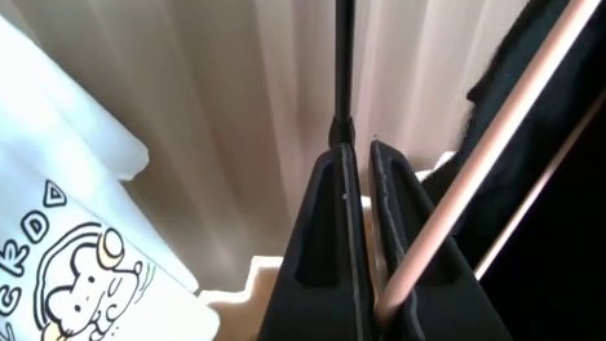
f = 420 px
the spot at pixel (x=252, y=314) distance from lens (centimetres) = 126.1
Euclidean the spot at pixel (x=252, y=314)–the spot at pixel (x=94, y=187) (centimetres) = 83.4
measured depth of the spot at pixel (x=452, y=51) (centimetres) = 101.3
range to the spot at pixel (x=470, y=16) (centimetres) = 95.0
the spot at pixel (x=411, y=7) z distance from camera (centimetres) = 85.7
